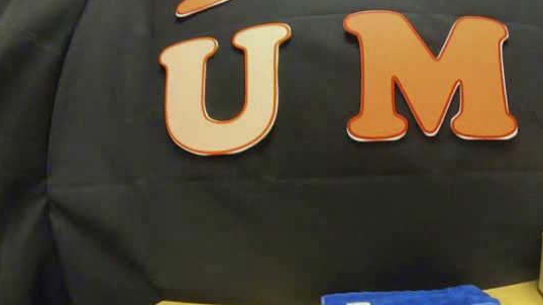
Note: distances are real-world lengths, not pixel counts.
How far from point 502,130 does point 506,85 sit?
11.6cm

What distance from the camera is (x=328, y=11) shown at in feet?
2.156

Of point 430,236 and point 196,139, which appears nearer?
point 430,236

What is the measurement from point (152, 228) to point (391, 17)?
0.742 m

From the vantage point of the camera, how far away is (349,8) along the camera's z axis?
2.131ft

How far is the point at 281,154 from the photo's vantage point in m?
0.653

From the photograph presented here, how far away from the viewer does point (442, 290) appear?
20.81 inches

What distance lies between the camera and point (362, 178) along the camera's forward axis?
23.93 inches

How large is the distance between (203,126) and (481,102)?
1.906 feet

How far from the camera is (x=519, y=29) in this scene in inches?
20.69

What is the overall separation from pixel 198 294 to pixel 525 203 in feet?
2.500

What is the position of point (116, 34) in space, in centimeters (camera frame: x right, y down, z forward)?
(-41.7, -35.0, 72.2)

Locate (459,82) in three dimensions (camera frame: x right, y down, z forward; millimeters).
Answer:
(368, -174, 560)

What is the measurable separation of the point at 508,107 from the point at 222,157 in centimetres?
60.5

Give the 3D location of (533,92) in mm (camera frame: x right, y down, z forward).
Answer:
(527, -165, 499)

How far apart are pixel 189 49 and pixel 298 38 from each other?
9.80 inches

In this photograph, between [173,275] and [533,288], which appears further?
[173,275]

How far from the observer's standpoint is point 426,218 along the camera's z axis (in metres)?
0.569

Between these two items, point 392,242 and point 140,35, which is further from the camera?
point 140,35

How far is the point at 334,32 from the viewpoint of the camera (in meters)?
0.646

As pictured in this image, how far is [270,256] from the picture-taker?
65.2 centimetres
